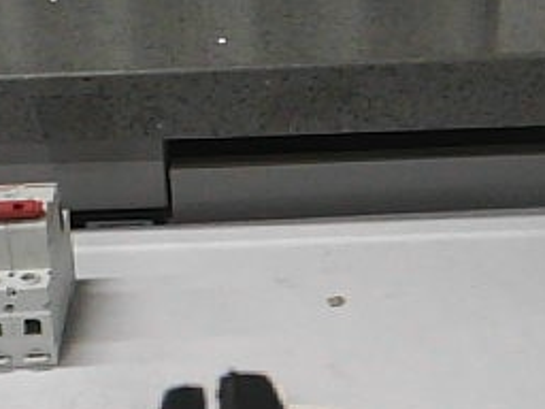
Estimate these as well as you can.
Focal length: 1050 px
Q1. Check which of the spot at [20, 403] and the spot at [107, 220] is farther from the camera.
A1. the spot at [107, 220]

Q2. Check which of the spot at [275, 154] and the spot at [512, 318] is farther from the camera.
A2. the spot at [275, 154]

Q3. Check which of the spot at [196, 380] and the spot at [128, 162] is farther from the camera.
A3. the spot at [128, 162]

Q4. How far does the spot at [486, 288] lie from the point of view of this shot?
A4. 53.1 cm

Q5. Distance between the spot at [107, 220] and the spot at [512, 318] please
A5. 23.5 cm

